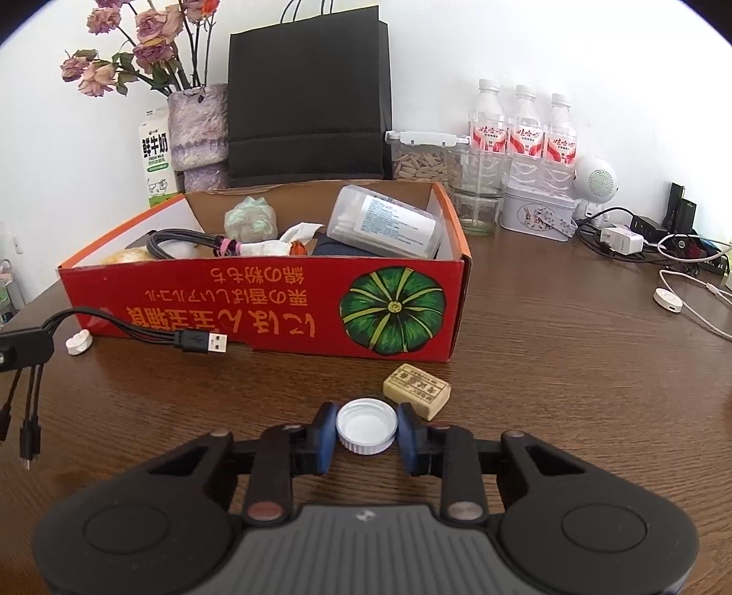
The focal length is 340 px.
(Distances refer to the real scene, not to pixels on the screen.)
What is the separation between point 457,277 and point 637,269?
1.236 ft

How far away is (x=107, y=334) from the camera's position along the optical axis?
0.780 ft

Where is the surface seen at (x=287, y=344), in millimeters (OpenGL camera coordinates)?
(-52, -9, -217)

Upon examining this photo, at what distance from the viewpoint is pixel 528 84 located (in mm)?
411

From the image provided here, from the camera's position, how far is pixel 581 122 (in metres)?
0.421

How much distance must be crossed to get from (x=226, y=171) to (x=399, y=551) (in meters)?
0.634

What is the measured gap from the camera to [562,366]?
20.7 cm

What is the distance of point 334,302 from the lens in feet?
0.631

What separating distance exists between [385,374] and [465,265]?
0.080 m

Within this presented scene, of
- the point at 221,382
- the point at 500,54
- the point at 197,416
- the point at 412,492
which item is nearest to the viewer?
the point at 412,492

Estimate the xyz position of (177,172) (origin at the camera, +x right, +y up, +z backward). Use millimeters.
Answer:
(-372, 310, -538)

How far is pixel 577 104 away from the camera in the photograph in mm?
405

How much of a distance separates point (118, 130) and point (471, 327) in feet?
2.978

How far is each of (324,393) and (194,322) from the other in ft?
0.349

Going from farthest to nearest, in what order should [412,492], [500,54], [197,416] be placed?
[500,54] → [197,416] → [412,492]

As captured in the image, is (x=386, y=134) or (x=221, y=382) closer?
(x=221, y=382)

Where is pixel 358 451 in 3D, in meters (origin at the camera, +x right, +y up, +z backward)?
(-0.004, -0.052, -0.141)

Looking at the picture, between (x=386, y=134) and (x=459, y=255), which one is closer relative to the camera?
(x=459, y=255)

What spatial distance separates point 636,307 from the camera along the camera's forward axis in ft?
0.898

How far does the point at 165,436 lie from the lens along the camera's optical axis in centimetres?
16.2

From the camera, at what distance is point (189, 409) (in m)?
0.180

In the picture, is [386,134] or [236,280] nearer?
[236,280]

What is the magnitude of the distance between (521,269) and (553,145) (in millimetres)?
278
